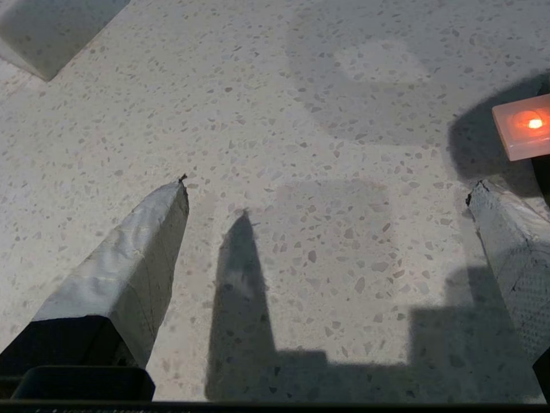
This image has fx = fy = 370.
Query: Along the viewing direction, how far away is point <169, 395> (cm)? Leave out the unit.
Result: 13.5
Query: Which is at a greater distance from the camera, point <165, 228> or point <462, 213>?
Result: point <462, 213>
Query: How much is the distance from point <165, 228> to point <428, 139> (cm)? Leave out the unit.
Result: 11.3
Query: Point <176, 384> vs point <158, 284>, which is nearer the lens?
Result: point <158, 284>
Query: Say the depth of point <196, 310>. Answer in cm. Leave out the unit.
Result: 14.7
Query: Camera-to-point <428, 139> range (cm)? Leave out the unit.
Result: 15.3
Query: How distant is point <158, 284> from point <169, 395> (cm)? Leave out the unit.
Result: 5.7
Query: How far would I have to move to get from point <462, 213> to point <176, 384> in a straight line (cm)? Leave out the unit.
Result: 12.4
